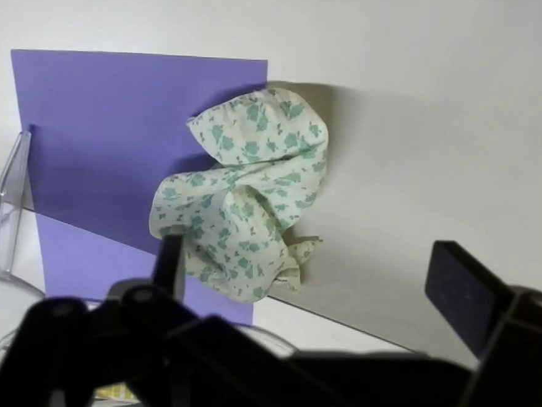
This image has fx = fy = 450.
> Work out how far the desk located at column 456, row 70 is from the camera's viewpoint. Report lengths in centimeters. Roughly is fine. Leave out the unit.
46
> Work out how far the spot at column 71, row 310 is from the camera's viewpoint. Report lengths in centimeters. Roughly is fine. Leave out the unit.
10
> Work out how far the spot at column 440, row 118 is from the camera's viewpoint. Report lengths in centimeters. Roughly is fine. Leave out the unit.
48
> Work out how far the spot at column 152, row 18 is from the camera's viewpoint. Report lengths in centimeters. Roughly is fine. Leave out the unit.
43
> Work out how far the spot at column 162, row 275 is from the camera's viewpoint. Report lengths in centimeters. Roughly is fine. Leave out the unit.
13
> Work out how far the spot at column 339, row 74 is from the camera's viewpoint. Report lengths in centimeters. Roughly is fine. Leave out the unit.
46
